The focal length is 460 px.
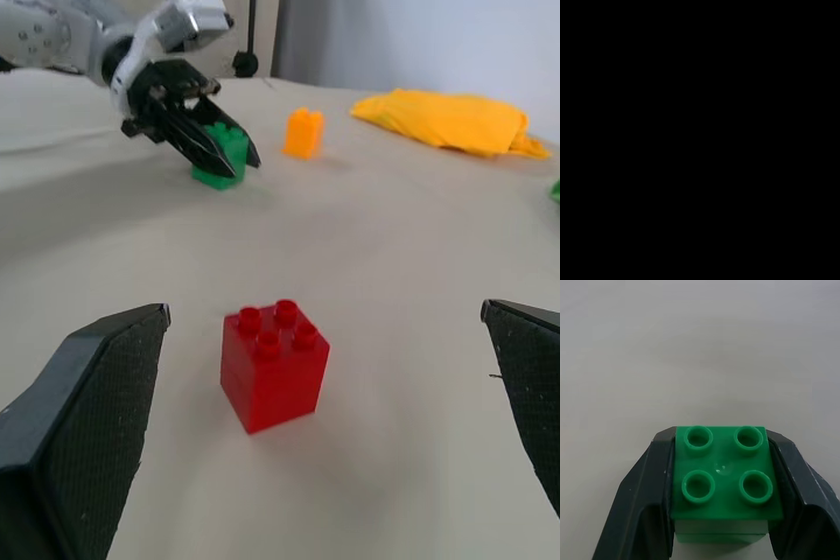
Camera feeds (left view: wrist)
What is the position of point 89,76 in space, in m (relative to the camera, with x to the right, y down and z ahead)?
(-0.155, -0.167, 0.383)

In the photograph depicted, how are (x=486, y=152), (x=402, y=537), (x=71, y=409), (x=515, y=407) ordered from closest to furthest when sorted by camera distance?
1. (x=71, y=409)
2. (x=515, y=407)
3. (x=402, y=537)
4. (x=486, y=152)

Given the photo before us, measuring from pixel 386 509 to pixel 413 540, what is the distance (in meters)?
0.01

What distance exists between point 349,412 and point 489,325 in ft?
0.37

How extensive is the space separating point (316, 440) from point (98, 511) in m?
0.13

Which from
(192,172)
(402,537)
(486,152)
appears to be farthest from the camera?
(486,152)

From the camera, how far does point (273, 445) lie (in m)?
0.18

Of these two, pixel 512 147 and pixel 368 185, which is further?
pixel 512 147

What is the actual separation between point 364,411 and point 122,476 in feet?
0.46

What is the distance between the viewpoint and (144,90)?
1.162 ft

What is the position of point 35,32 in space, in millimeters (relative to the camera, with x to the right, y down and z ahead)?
(-177, -180, 341)

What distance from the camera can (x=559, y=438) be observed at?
0.07m

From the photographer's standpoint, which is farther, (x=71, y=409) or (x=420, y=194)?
(x=420, y=194)

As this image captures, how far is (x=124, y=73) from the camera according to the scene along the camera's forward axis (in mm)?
354

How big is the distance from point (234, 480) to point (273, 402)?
3.1 cm

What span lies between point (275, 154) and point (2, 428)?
1.439 feet

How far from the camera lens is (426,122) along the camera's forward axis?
1.957 ft

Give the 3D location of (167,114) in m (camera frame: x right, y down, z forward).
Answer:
(-0.086, -0.128, 0.358)

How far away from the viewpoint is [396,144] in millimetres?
582

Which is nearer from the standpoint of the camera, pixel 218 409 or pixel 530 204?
pixel 218 409

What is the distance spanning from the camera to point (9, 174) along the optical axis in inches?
13.79

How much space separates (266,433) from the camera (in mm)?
186

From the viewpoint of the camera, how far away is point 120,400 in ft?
0.26
